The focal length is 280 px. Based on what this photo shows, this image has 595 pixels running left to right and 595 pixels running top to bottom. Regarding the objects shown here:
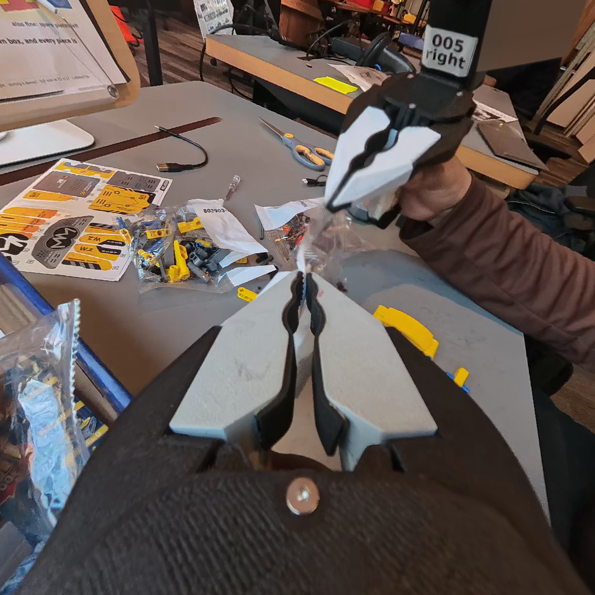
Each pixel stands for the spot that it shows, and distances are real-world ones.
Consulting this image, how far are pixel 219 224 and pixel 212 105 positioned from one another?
44.6cm

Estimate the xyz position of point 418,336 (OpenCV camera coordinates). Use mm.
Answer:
(120, 39, 274)

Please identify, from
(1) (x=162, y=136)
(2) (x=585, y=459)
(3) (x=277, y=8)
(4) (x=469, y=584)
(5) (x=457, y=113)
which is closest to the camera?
(4) (x=469, y=584)

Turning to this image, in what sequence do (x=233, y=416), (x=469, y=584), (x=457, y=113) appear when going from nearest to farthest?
(x=469, y=584) < (x=233, y=416) < (x=457, y=113)

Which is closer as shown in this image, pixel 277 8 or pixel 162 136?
pixel 162 136

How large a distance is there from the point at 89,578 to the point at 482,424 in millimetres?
78

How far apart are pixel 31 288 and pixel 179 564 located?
0.628ft

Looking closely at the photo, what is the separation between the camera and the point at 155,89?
1.898ft

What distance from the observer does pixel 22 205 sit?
0.959 ft

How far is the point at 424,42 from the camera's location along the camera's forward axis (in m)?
0.215

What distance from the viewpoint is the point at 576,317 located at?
0.283 metres

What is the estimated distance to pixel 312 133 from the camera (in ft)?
2.017

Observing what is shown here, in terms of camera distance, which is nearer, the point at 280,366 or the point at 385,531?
the point at 385,531

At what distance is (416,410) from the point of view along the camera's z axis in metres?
0.067

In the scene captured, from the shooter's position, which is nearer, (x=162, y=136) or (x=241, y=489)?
(x=241, y=489)

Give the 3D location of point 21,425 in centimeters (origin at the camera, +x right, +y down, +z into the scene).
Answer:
(-12.5, 5.8, 13.0)

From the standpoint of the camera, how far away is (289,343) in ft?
0.299

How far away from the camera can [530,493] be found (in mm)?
52

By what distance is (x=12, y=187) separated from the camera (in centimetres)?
30.5

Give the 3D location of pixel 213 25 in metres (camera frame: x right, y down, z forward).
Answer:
(-0.760, -2.463, 2.598)

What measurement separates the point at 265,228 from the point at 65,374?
10.58 inches

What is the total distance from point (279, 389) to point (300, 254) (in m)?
0.099

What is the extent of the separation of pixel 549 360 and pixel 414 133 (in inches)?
30.57
